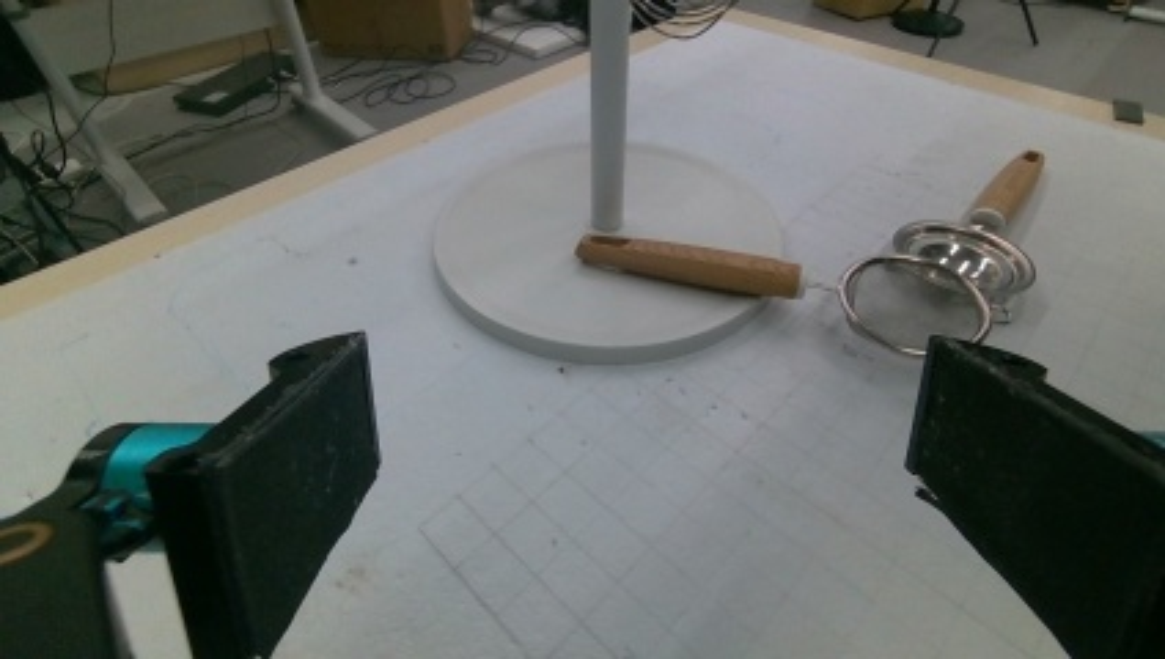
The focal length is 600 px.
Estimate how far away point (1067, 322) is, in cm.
31.8
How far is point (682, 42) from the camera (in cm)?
60.9
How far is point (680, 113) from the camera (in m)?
0.49
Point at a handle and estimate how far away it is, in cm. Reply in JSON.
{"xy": [685, 264], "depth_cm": 31.3}
